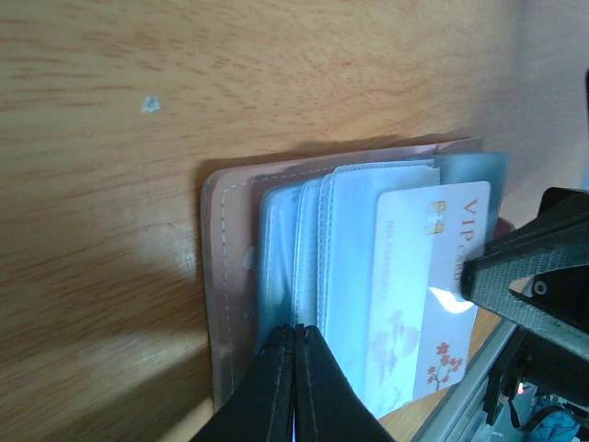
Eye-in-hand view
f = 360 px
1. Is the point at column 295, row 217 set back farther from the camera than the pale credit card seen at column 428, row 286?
No.
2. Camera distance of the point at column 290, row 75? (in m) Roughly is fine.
About 0.08 m.
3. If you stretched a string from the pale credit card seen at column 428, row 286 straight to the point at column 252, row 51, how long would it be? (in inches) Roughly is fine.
About 4 in.
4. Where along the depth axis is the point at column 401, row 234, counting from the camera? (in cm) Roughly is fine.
About 12 cm.
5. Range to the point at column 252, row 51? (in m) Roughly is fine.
About 0.08 m.
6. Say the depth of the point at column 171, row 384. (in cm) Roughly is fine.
About 8 cm.
